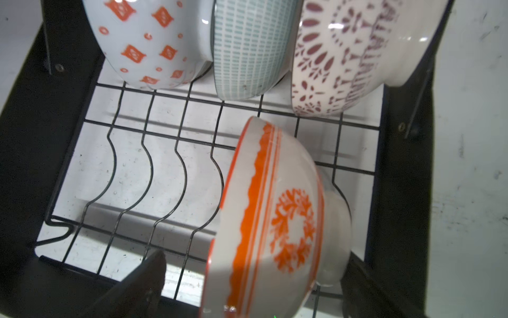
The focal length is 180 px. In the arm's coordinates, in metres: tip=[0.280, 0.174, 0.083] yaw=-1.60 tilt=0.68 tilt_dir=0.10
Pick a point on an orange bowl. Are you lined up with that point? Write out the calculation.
Orange bowl: at (274, 220)
Going straight down, the gripper lands at: (261, 232)
Gap right in the picture ≈ 0.011 m
Gap up in the picture ≈ 0.022 m
Picture right, in the arm's axes = (cos(yaw), sin(yaw)) = (cos(-1.60), sin(-1.60)) = (-0.029, -1.000)
Picture up, in the arm's axes = (-sin(yaw), cos(yaw)) = (1.000, -0.029)
Move = gap right × picture right + gap up × picture up = 0.011 × (-0.029, -1.000) + 0.022 × (1.000, -0.029) = (0.022, -0.012) m
Goal = tip + move = (0.280, 0.174) + (0.022, -0.012) = (0.302, 0.162) m
Length of the move = √(0.022² + (-0.012)²) = 0.025 m
Lined up (within 0.02 m)? 0.025 ≥ 0.02, so no
